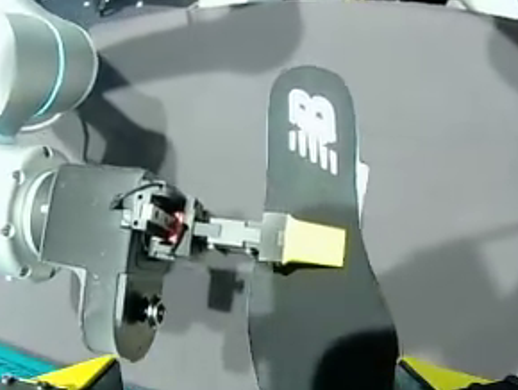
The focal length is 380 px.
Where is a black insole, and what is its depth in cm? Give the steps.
Pixel: (320, 328)
Edges: (250, 285), (368, 263)
Size in the image = √((368 − 250)² + (285 − 263)²) = 120 px
True size ≈ 7.1 cm
Distance = focal length × true size ÷ size in the image = 380 × 7.1 ÷ 120 = 22.5 cm
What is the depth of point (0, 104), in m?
0.224
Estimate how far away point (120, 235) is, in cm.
19.5
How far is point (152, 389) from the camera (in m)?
0.455
